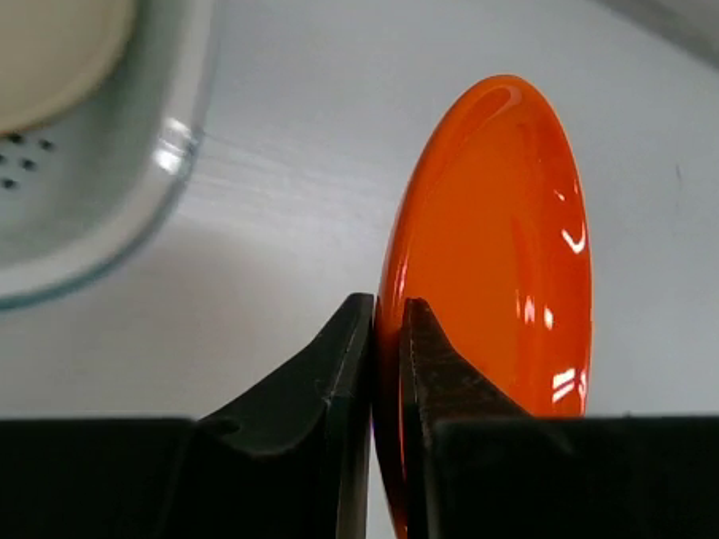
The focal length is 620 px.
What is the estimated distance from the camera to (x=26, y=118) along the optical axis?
0.252m

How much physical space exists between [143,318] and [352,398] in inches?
10.32

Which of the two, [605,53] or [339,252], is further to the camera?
[605,53]

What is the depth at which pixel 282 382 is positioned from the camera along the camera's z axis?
9.4 cm

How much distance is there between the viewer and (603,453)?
3.2 cm

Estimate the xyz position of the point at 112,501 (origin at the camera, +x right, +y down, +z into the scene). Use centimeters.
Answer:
(-1.2, 1.2, 3.3)

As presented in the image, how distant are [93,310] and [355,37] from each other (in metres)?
0.220

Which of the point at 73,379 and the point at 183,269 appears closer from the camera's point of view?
the point at 73,379

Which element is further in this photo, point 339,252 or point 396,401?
point 339,252

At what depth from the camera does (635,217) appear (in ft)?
1.682

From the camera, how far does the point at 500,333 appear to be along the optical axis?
0.197m

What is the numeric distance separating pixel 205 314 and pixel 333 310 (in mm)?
75

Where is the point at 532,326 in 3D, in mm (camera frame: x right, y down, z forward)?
(59, 19, 209)

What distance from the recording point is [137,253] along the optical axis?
32.6 cm

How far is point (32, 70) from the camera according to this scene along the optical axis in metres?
0.261

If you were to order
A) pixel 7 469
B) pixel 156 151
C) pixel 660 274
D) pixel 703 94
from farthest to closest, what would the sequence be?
1. pixel 703 94
2. pixel 660 274
3. pixel 156 151
4. pixel 7 469

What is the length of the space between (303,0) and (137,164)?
0.176 metres

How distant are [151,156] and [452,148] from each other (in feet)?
0.427

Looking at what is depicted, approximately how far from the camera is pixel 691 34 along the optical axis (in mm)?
553

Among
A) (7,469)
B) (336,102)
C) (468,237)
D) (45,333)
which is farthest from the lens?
(336,102)

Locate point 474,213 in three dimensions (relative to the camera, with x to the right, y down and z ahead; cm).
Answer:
(3.5, -1.7, 18.5)

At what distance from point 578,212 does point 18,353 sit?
10.13 inches

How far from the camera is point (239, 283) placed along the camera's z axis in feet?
1.149
